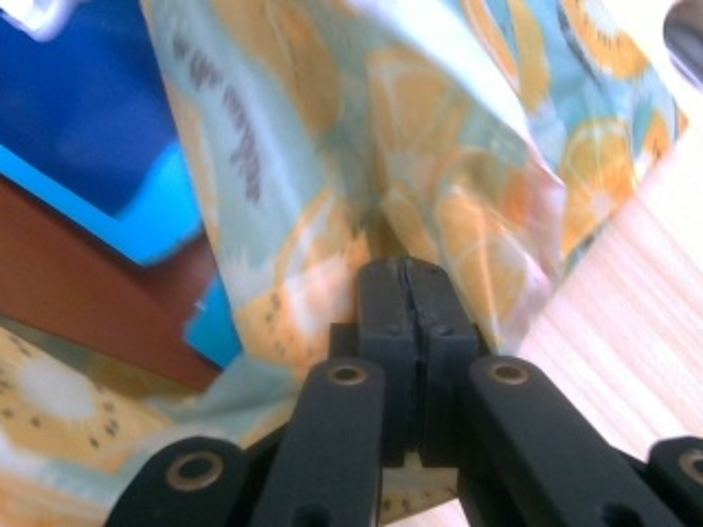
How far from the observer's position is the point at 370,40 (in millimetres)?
94

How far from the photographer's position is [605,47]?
14.8cm

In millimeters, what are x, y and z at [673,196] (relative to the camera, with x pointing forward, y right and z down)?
(183, 125, -26)

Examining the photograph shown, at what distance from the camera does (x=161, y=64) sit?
0.316 ft

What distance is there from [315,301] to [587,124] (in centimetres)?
10.5

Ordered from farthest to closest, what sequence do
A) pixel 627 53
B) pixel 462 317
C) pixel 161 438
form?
pixel 627 53
pixel 161 438
pixel 462 317

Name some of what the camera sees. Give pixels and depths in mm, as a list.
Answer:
- blue package [53,121]: 115 mm

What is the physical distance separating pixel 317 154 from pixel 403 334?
0.045m

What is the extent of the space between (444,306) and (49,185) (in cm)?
9.7

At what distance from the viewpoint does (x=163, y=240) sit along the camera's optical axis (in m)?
0.114

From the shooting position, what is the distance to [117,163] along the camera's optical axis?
0.116 metres

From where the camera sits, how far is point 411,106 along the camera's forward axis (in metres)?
0.096

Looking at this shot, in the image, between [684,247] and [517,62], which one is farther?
[684,247]

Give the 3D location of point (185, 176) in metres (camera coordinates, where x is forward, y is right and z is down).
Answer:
(0.097, -0.034, -0.018)

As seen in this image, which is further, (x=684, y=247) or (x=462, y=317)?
(x=684, y=247)

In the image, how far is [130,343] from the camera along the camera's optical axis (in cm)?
11.8

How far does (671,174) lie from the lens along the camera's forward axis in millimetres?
185

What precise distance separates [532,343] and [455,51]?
11.0cm
